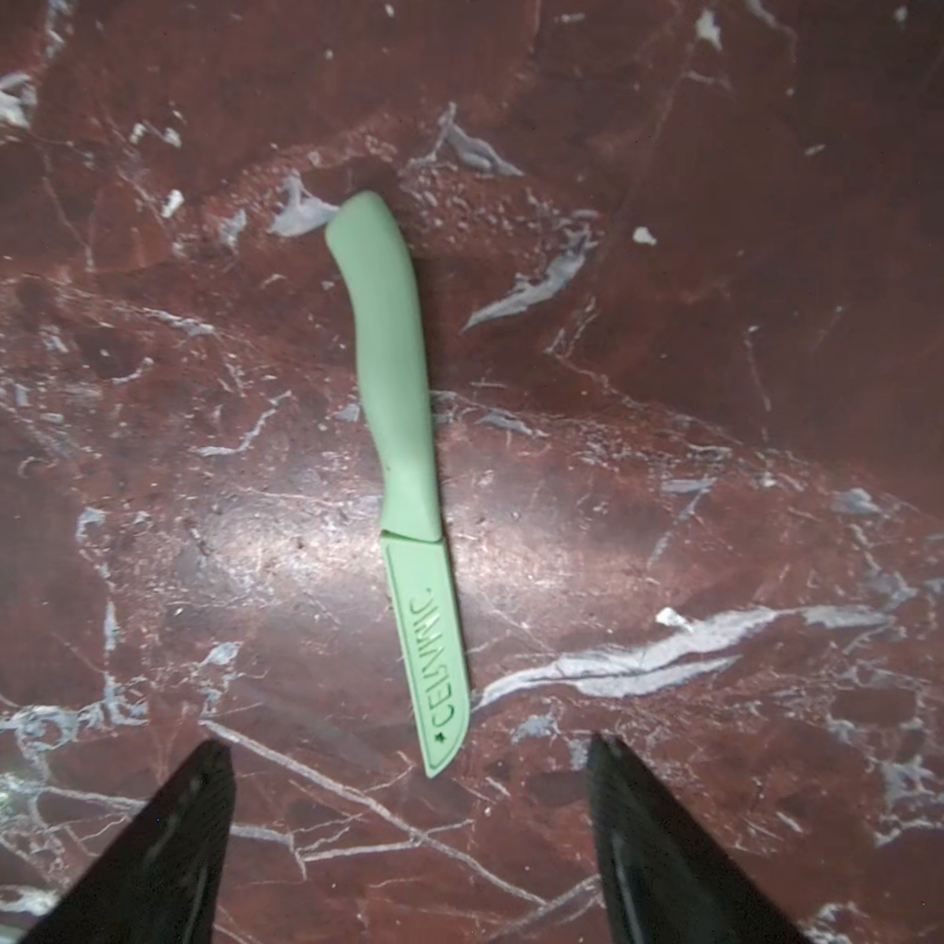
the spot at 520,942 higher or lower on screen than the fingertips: lower
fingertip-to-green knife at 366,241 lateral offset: left: 0.5 in
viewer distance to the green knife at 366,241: 5.1 in
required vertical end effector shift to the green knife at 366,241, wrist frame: up: 3.0 in
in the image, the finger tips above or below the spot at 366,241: below
